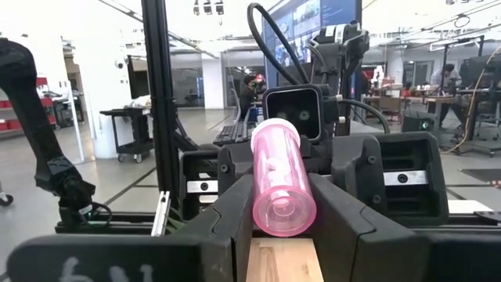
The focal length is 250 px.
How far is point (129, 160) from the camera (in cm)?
422.2
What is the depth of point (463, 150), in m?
3.79
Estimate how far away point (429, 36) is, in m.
4.39
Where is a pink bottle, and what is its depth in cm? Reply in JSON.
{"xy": [284, 208], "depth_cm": 8.9}
